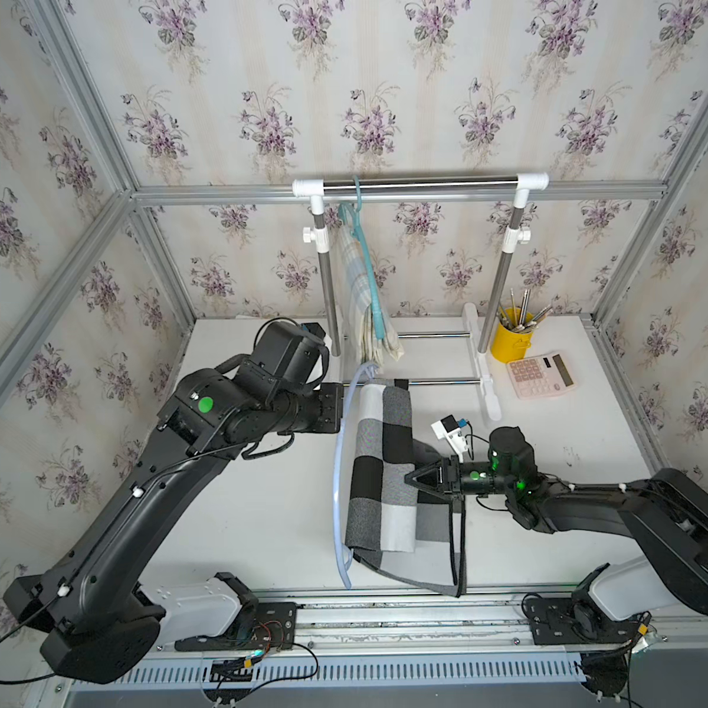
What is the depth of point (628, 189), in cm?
96.5
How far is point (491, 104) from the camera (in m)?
0.870
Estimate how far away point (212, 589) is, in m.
0.606
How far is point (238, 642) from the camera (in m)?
0.663
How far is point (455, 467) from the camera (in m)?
0.729
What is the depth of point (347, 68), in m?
0.814
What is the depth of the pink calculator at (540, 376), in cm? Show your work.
Opposite edges: (511, 384), (569, 368)
Real size ≈ 15.1 cm
Apparent size = √((569 − 511)² + (384 − 368)²) = 60 px
Focal length ≈ 430 px
Depth = focal length × real size ÷ apparent size = 430 × 15.1 ÷ 60 = 108.2 cm
